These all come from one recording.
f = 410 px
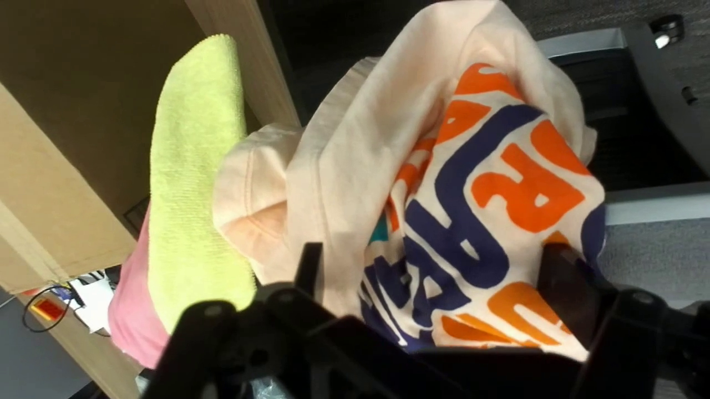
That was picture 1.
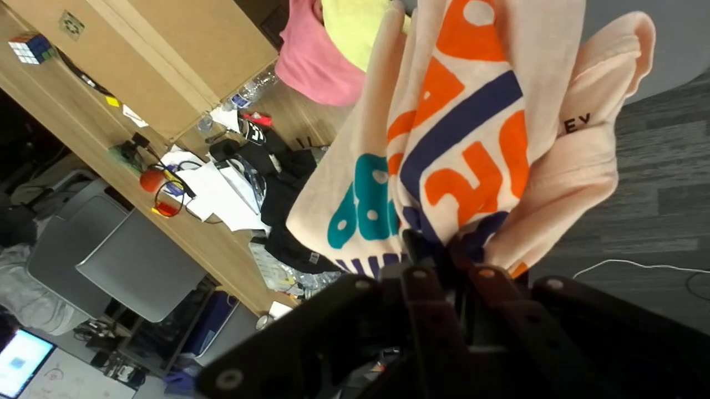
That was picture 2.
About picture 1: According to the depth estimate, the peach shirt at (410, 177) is 18.4 cm from the camera.
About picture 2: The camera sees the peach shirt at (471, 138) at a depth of 15.4 cm.
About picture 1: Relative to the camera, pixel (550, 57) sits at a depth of 62.0 cm.
